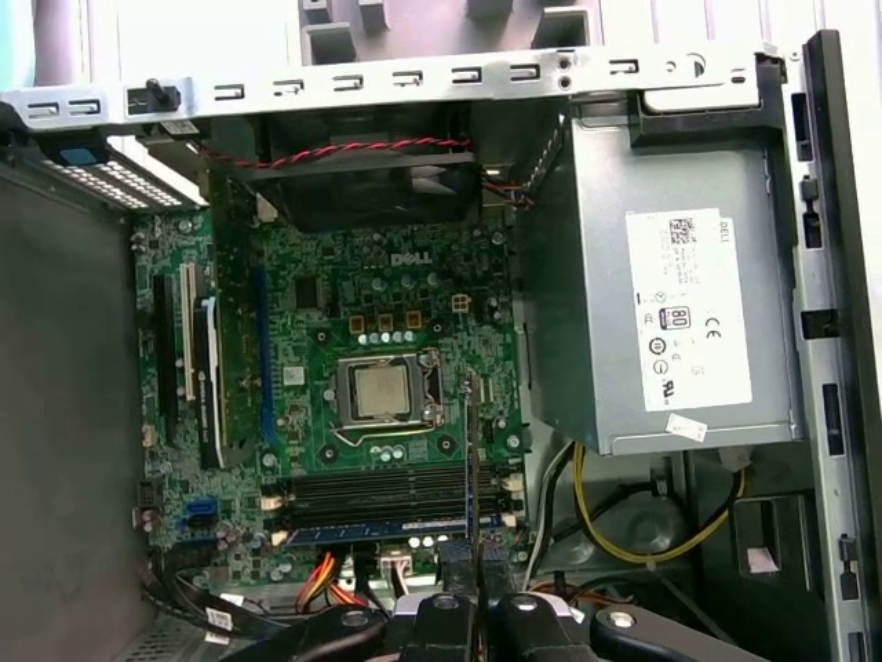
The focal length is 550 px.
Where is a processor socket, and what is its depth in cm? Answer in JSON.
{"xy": [382, 389], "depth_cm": 34.7}
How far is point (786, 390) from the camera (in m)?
0.212
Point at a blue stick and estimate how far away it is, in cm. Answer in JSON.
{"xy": [371, 531], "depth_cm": 32.8}
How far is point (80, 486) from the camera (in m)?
0.291
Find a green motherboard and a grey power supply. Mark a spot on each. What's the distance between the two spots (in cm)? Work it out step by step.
Green motherboard: at (343, 302), depth: about 35.4 cm
Grey power supply: at (662, 275), depth: about 21.5 cm
Gap in the image plane: about 14.9 cm
Depth gap = 35.4 - 21.5 = 13.9 cm
Straight-line distance = sqrt(gap in the image plane^2 + depth gap^2) = sqrt(14.9^2 + 13.9^2) = 20.4 cm
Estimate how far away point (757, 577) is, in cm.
21.1
